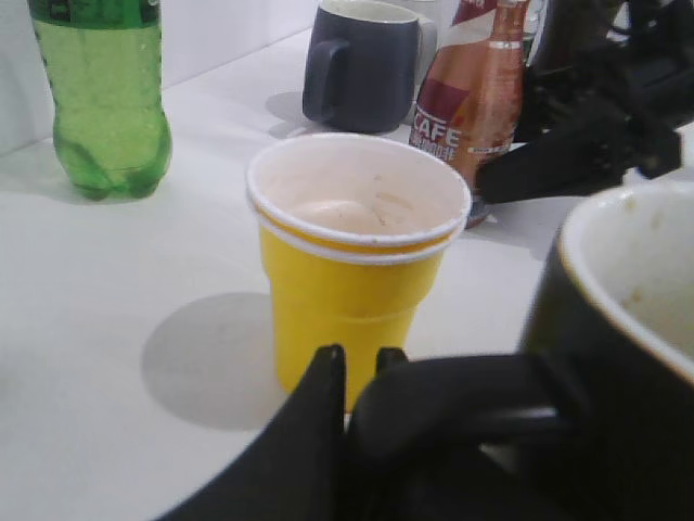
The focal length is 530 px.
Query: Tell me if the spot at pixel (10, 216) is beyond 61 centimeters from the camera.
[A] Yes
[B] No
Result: B
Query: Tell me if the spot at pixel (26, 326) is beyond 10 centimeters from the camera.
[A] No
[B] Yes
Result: B
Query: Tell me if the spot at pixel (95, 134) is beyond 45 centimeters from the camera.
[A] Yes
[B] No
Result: B
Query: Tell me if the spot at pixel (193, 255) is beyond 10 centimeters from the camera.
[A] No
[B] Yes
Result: B
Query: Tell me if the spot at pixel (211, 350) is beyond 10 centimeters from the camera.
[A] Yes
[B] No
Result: A
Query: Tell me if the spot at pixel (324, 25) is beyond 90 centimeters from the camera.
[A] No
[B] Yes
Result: A
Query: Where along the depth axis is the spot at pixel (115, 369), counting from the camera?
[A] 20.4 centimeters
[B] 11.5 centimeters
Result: A
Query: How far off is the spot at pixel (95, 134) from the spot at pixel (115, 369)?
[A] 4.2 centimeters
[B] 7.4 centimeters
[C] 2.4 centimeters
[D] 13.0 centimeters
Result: D
